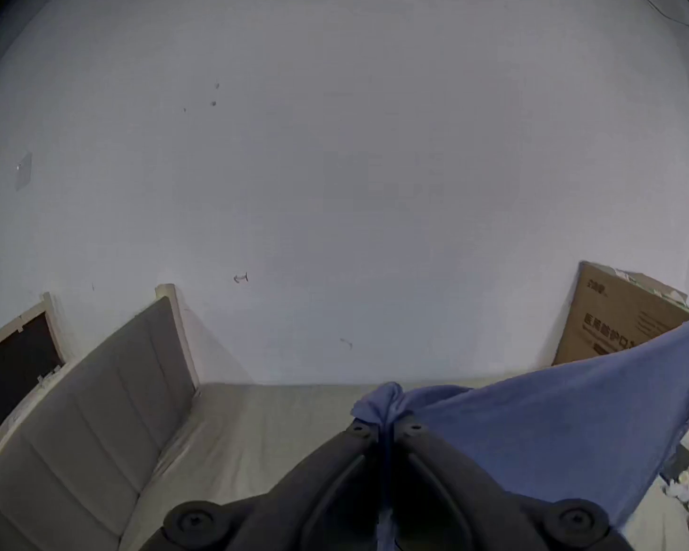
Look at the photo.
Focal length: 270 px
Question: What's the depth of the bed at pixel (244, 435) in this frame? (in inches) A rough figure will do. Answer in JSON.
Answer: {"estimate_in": 26}

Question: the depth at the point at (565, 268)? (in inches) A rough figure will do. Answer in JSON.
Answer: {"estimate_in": 31}

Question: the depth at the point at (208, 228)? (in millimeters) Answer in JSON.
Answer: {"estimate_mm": 770}

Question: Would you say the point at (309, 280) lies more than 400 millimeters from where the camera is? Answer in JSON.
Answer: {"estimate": true}

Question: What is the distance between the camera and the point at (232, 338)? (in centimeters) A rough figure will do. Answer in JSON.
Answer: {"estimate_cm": 86}

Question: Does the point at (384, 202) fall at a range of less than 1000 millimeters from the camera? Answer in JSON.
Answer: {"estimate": true}

